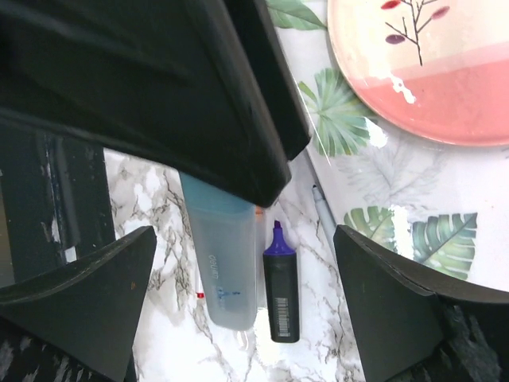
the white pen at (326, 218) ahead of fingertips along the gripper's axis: 6 cm
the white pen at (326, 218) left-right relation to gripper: right
